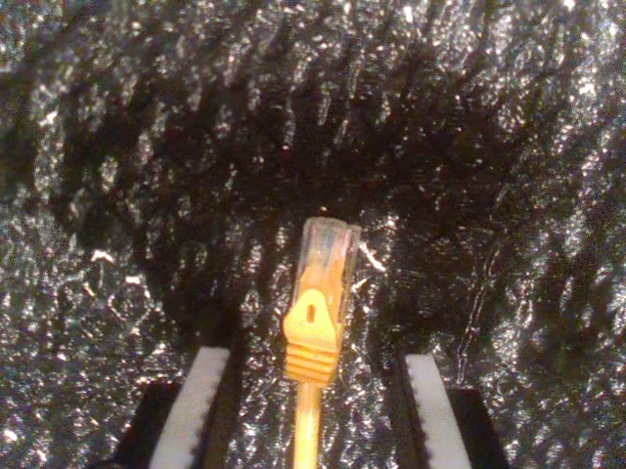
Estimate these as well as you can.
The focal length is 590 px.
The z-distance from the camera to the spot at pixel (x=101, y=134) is 11.8 centimetres.
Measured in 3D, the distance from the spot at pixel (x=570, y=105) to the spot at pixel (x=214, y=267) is 8.4 centimetres.
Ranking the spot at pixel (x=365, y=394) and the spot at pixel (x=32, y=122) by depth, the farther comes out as the spot at pixel (x=365, y=394).
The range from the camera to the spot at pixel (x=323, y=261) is 12.9 centimetres.
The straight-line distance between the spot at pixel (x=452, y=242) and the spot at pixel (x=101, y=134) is 7.9 centimetres.
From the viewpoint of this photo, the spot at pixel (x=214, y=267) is 13.4 centimetres away.
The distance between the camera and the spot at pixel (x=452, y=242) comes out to 13.6 centimetres.
